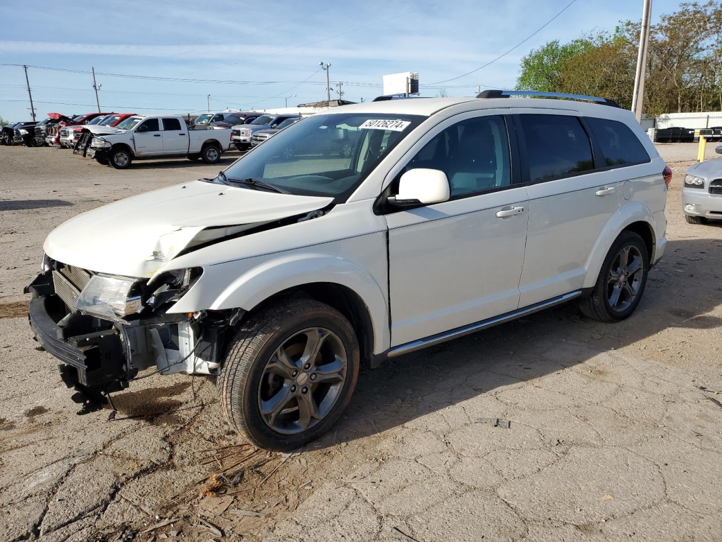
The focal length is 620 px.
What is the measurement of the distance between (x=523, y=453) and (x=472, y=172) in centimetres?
182

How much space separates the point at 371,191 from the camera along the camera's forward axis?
11.7 feet

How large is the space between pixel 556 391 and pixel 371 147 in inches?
79.4

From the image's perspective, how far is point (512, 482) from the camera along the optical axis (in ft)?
10.2

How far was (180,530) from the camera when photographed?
273cm

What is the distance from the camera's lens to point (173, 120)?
23719mm

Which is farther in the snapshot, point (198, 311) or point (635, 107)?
point (635, 107)

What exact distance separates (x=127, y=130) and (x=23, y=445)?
849 inches

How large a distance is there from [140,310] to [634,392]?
317cm

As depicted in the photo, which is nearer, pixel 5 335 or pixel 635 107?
pixel 5 335

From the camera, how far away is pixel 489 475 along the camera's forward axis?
124 inches

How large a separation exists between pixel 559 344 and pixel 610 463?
5.82 ft

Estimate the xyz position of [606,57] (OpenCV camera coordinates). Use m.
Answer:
(22.81, -19.77, 57.22)

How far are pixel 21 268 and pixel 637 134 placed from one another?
666 cm

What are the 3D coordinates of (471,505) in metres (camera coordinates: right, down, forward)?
(0.52, 1.11, 2.92)

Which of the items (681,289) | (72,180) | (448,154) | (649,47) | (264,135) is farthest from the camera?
(649,47)

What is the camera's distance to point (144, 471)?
3.17 m

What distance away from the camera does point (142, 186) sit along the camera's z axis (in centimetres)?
1666

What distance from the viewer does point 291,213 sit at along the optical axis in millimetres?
3336

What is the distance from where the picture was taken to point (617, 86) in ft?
190

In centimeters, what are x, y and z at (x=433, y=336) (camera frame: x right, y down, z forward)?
(46, 42, 395)

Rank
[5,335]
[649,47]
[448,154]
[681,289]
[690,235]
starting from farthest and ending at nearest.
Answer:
[649,47] → [690,235] → [681,289] → [5,335] → [448,154]

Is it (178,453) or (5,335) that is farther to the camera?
(5,335)
